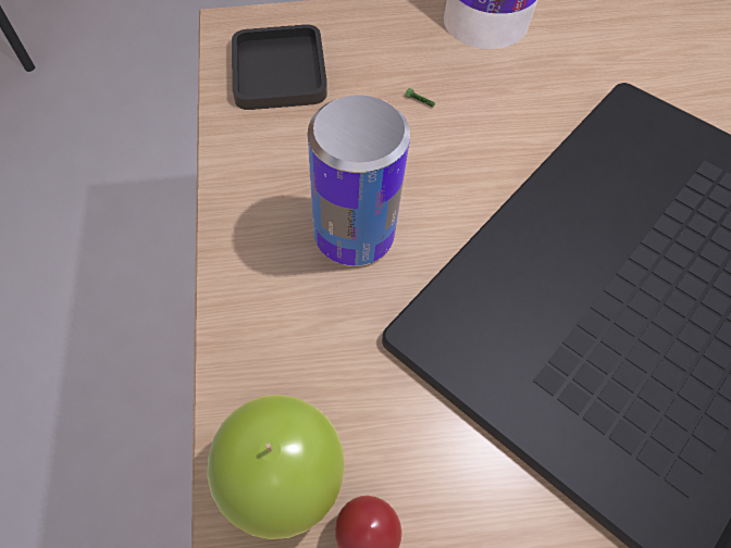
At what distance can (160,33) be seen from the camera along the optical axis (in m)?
1.596

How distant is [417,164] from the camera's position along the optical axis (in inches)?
19.96

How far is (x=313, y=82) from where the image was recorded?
550mm

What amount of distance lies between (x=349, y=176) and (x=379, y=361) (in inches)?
5.49

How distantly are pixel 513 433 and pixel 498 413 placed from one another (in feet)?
0.050

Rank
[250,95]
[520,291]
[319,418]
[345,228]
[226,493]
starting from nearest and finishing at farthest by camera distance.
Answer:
[226,493], [319,418], [345,228], [520,291], [250,95]

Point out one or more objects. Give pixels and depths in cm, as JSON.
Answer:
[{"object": "tray", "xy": [277, 67], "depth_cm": 55.9}, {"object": "can", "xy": [357, 177], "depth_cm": 35.3}, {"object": "ball", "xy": [368, 524], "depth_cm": 32.2}, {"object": "laptop", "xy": [639, 329], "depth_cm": 42.1}]

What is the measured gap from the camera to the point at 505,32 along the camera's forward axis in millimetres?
571

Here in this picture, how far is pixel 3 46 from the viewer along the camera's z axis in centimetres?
154.8

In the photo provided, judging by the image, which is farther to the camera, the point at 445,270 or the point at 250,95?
the point at 250,95

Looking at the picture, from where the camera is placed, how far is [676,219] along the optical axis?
47.2 cm

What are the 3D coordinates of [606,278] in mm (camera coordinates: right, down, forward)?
(180, 4, 442)

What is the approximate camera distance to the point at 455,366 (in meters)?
0.401

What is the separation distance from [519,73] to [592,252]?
0.216m

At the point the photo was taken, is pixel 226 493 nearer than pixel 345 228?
Yes

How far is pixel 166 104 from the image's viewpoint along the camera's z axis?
145.5 cm

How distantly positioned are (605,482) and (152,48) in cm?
160.7

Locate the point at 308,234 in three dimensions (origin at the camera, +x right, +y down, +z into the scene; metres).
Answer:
(-0.047, -0.033, 0.465)
